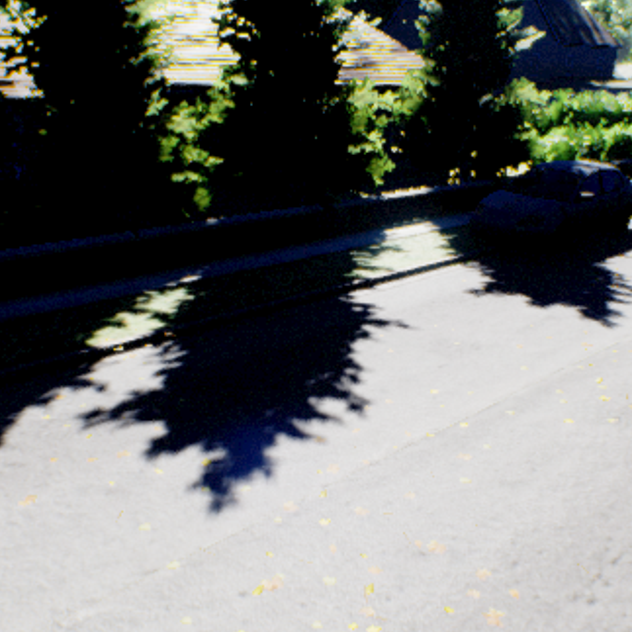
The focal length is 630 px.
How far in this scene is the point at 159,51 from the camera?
16.4 metres

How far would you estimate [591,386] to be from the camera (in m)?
7.05

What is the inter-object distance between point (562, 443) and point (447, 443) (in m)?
1.12

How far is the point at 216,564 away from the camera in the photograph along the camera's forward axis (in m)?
4.54

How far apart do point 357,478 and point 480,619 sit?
5.95 feet

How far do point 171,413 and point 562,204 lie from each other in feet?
31.5

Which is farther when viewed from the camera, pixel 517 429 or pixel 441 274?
pixel 441 274

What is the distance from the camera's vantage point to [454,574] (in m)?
4.31

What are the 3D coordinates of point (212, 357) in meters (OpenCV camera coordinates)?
(-1.35, 0.56, 8.36)

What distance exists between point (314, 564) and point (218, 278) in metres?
7.74

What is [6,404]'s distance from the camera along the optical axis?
7268 mm

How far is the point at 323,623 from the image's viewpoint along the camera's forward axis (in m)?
3.96

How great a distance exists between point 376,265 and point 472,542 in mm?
8075

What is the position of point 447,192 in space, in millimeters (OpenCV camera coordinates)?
(3627, -3332, 17134)

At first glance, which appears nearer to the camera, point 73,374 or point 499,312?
point 73,374

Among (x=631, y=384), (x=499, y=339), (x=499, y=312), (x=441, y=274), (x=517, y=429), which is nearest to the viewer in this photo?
(x=517, y=429)

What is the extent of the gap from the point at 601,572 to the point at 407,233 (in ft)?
37.3

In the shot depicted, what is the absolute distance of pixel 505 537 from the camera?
15.3 ft

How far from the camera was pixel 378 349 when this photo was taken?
330 inches

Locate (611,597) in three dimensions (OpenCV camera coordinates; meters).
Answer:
(2.00, 1.91, 4.02)

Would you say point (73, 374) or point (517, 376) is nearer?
point (517, 376)

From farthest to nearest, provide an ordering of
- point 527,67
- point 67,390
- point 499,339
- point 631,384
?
point 527,67
point 499,339
point 67,390
point 631,384

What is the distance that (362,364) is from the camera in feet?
25.9
